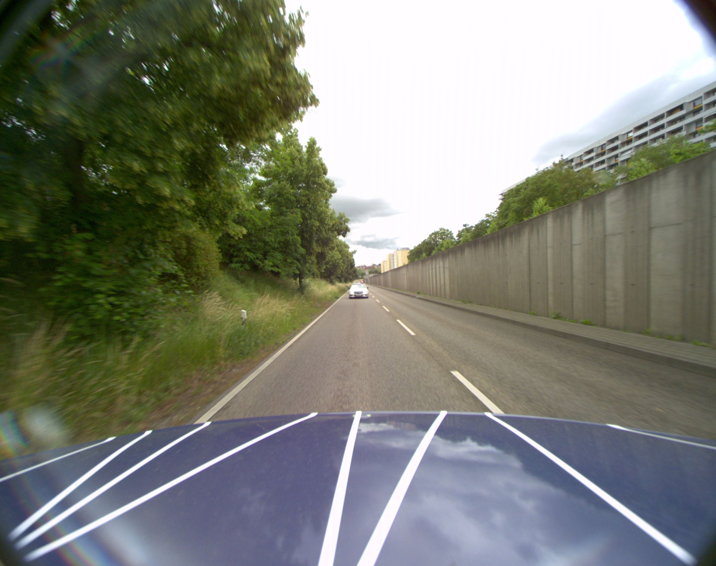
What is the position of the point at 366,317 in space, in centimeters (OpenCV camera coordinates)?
(34, 150, 1173)

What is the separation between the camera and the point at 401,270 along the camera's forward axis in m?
35.2

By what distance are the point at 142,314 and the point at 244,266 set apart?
1211cm

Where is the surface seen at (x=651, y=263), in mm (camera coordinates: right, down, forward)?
(5903, -456, 5082)

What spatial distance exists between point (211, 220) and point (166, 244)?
5.71 ft

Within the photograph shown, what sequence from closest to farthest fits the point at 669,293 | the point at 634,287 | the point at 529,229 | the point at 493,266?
the point at 669,293
the point at 634,287
the point at 529,229
the point at 493,266

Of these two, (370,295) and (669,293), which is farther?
(370,295)

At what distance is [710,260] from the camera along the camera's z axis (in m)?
4.24

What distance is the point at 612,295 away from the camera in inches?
233

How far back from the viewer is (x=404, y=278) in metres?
32.9

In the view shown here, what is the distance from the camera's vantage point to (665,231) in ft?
15.8

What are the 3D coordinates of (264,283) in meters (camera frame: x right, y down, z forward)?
(-5.44, -0.14, 14.44)

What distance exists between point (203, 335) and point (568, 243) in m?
9.62

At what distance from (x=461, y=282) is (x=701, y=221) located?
1035 centimetres

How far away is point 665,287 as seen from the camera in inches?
193

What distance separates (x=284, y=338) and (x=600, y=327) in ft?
28.1

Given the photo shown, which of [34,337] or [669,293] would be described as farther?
[669,293]

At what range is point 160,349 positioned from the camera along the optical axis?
433 cm

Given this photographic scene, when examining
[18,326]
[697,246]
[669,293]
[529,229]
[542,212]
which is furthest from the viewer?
[542,212]

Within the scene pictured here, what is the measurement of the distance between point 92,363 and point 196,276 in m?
4.52

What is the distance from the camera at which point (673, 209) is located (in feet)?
15.4

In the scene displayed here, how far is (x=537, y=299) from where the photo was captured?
842 centimetres

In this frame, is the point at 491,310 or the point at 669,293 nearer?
the point at 669,293
